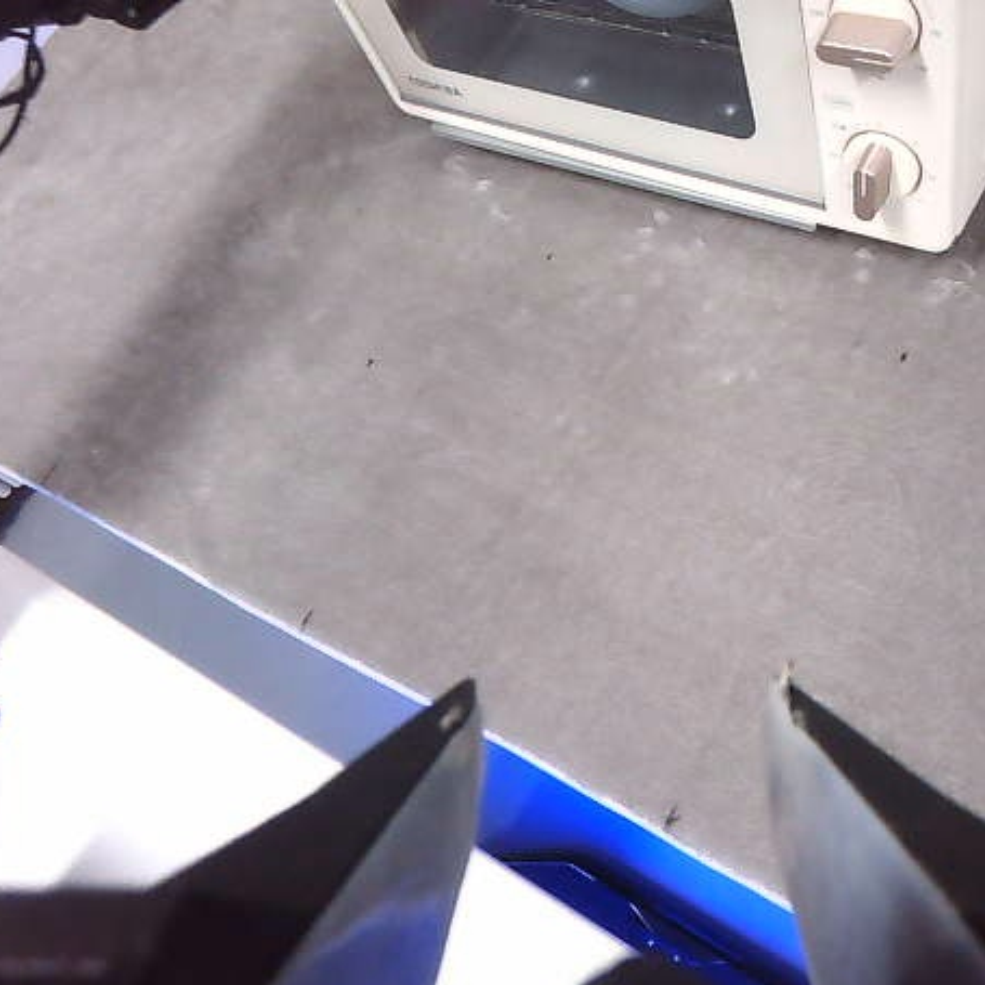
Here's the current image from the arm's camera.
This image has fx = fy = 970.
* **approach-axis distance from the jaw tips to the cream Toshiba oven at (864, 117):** 33.3 cm
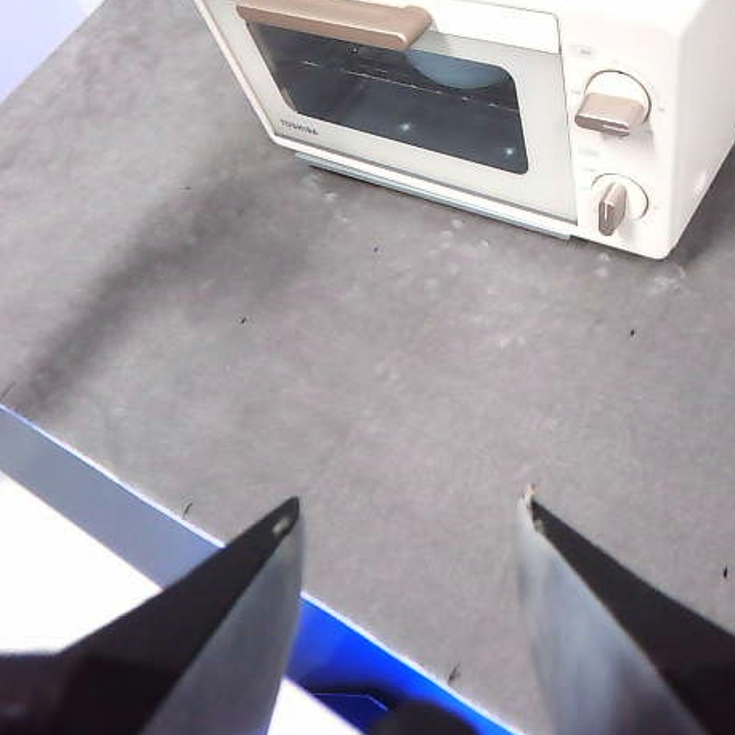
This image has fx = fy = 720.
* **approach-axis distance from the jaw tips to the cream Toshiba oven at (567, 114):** 32.5 cm
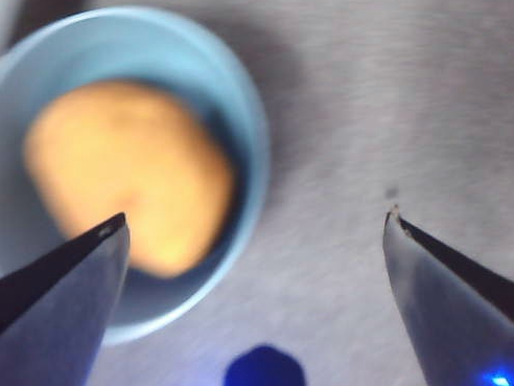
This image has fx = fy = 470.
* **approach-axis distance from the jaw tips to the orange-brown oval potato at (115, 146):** 5.2 cm
